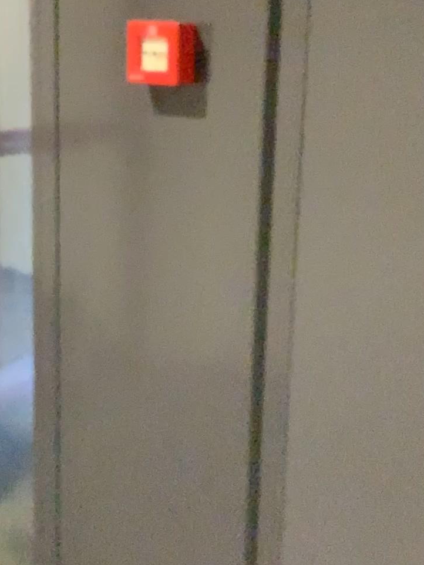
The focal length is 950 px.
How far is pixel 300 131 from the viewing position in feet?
4.25

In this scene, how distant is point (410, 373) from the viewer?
129 centimetres

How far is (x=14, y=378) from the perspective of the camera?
349cm

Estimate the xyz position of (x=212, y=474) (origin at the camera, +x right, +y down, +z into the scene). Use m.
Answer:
(0.00, 0.29, 1.48)

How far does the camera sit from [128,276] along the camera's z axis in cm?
148

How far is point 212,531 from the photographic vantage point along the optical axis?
151 centimetres

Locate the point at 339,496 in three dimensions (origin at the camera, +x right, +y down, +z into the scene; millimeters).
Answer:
(182, 305, 1393)

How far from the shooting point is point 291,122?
1292mm

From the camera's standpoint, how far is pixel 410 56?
3.90 ft

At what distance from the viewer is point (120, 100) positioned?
1.42 m

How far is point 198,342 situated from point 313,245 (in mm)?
241

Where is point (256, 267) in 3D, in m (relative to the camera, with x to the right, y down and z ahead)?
(0.06, -0.02, 1.35)

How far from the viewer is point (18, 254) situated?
11.5 ft
